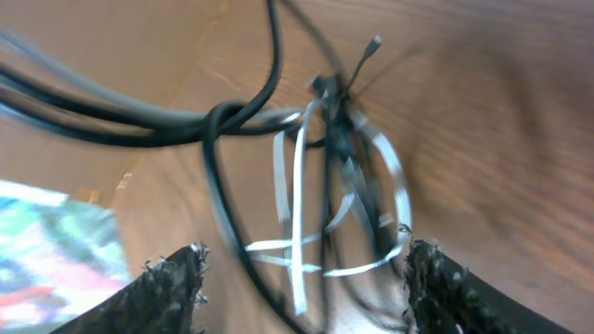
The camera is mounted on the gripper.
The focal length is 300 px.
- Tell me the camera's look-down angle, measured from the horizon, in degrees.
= 46
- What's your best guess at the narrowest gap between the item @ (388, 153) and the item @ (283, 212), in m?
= 0.12
